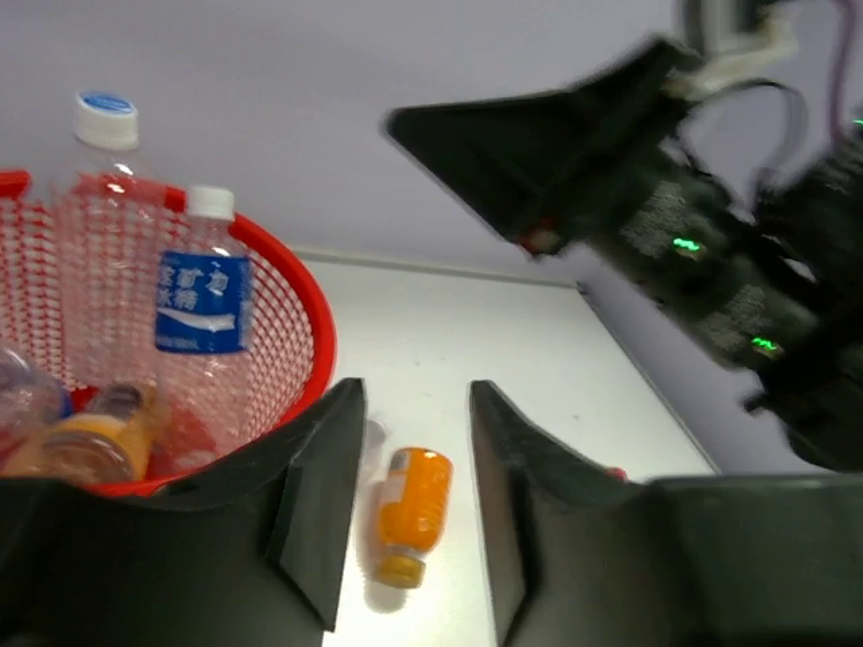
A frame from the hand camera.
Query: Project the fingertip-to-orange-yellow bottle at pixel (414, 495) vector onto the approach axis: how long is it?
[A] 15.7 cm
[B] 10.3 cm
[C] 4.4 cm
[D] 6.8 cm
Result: B
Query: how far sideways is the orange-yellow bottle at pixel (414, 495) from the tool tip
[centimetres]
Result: 1.3 cm left
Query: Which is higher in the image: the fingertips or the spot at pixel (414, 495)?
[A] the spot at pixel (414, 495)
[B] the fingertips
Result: B
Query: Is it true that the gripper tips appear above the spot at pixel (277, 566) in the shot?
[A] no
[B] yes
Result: B
